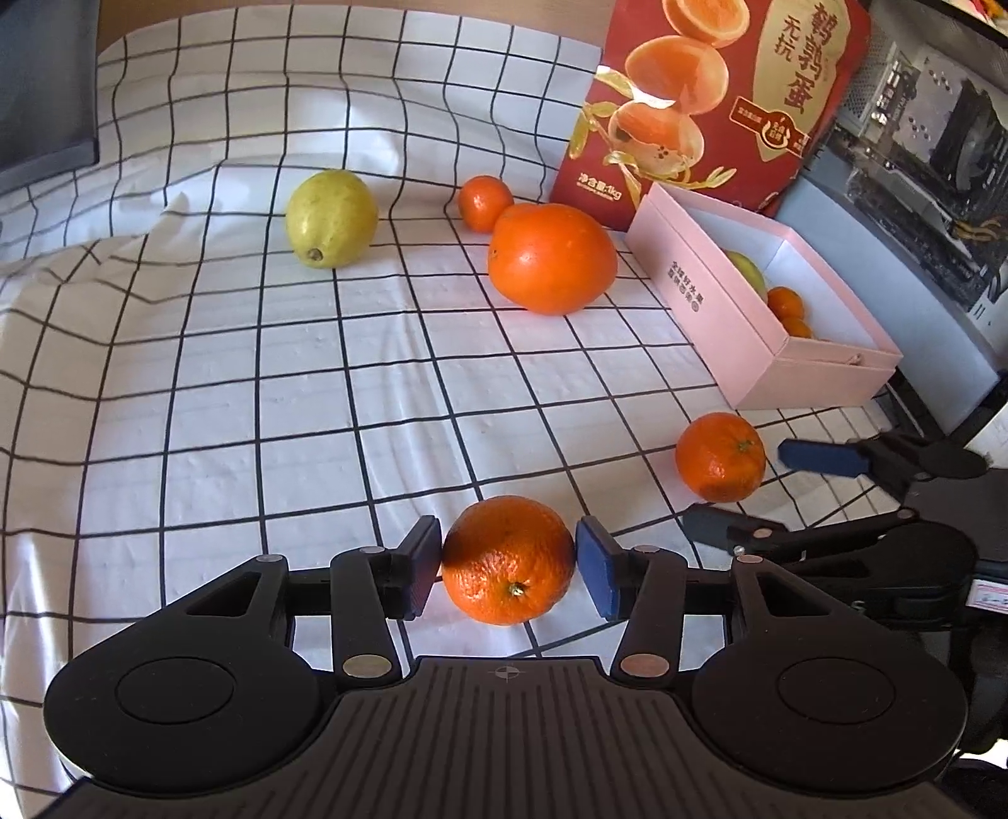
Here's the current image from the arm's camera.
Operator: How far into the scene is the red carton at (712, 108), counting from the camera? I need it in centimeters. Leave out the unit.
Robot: 30.9
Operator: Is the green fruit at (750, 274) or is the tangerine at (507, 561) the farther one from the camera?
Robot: green fruit
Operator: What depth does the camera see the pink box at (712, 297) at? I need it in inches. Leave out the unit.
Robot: 11.8
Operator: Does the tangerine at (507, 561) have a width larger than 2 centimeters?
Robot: yes
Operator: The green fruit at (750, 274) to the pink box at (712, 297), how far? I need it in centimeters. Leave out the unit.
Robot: 3.8
